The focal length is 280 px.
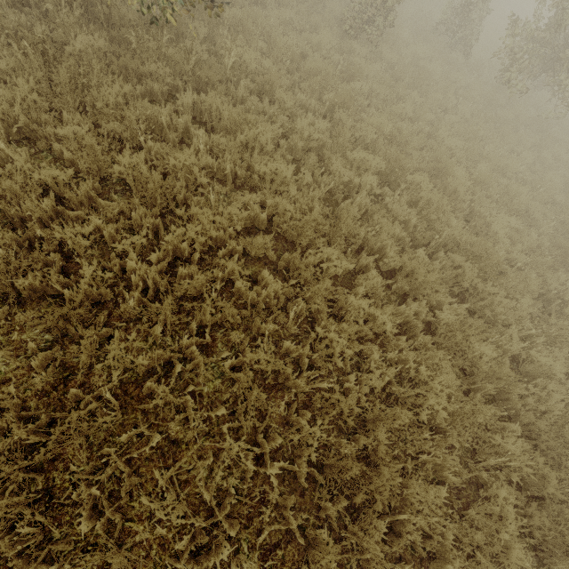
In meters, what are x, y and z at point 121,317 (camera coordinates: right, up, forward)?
(-1.89, -0.39, 3.30)

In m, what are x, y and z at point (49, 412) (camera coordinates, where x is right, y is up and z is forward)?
(-2.23, -1.21, 2.70)

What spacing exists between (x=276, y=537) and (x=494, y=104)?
14.2m

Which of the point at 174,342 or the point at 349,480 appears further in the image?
the point at 174,342

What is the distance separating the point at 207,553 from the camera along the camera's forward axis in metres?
2.53

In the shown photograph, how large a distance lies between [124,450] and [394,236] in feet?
16.4

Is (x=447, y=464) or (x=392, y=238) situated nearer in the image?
(x=447, y=464)

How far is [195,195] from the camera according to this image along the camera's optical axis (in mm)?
4520

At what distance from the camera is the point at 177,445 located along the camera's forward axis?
9.44 ft

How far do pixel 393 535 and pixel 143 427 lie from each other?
2838 millimetres

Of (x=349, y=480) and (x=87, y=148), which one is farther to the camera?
(x=87, y=148)

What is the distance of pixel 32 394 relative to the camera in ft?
8.93

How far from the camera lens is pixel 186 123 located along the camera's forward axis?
16.1 feet

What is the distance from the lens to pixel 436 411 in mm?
3588

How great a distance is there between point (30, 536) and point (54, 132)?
185 inches

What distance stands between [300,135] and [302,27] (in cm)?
556

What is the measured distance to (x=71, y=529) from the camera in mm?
2375

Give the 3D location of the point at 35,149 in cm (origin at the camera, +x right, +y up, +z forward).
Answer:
(-352, 190, 402)

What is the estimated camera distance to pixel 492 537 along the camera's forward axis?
2988 mm

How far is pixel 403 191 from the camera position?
247 inches

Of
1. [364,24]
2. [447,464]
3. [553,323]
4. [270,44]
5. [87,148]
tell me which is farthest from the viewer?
[364,24]

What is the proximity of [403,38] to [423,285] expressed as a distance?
11406 millimetres

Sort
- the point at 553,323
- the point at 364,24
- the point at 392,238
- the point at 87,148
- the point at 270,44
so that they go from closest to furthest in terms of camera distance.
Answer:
the point at 87,148 → the point at 392,238 → the point at 553,323 → the point at 270,44 → the point at 364,24
